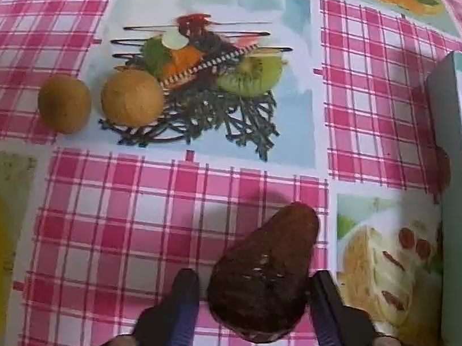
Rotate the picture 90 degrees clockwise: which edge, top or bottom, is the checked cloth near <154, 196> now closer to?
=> top
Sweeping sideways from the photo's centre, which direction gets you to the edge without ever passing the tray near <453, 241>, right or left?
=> left
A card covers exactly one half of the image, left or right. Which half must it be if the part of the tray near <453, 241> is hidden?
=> right
